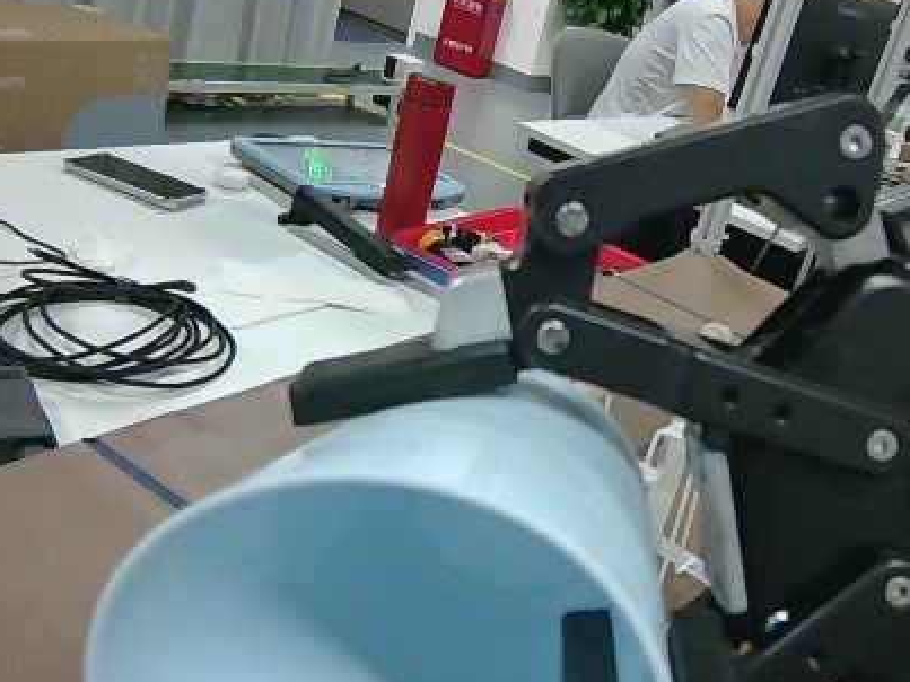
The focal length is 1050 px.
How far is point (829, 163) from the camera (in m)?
0.175
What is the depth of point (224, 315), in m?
1.070
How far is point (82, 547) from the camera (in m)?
0.595
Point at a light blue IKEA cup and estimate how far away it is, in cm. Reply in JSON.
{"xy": [353, 608], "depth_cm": 19.8}
